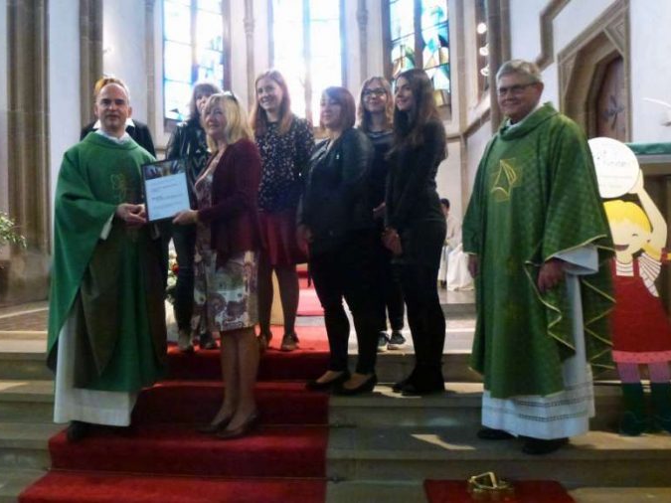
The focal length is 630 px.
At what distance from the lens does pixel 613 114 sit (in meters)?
6.10

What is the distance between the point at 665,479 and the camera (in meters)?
2.62

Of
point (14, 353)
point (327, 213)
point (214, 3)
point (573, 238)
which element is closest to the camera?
point (573, 238)

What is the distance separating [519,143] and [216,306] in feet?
4.79

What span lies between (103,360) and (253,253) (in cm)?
80

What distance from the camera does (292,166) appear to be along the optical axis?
3.26 metres

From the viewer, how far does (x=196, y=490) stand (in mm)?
2575

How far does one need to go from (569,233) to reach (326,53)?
12.3 m

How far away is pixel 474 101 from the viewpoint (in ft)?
36.5

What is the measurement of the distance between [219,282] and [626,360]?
6.02ft

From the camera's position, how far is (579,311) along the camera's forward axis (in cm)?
256

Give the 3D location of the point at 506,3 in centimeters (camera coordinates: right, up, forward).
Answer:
(218, 316, 805)

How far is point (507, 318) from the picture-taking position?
260 cm

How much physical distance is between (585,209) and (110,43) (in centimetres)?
983

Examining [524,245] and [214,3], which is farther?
[214,3]

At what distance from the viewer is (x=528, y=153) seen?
261cm

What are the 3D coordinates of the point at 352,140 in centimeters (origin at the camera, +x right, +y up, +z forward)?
(8, 52, 295)

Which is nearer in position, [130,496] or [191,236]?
[130,496]

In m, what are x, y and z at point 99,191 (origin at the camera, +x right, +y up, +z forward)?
(-1.08, 0.28, 2.89)

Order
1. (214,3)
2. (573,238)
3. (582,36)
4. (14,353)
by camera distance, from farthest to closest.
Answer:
(214,3) → (582,36) → (14,353) → (573,238)

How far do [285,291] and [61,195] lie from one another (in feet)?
3.89

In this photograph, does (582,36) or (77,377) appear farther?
(582,36)

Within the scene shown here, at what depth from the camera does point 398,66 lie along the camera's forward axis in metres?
13.0
